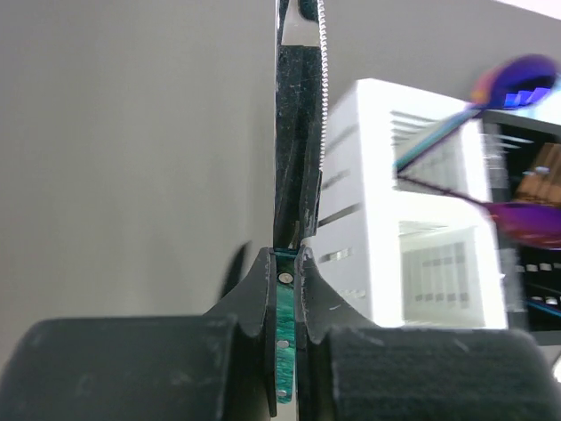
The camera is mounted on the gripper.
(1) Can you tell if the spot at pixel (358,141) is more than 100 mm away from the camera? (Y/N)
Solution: Y.
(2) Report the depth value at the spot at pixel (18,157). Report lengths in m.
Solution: Roughly 0.29 m.
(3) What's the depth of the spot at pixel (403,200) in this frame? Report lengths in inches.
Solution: Roughly 9 in.
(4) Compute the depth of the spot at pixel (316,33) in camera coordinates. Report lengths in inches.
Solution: Roughly 4 in.
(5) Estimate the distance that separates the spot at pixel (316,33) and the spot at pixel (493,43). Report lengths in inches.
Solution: Roughly 22 in.
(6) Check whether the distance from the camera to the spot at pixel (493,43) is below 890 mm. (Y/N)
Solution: Y.
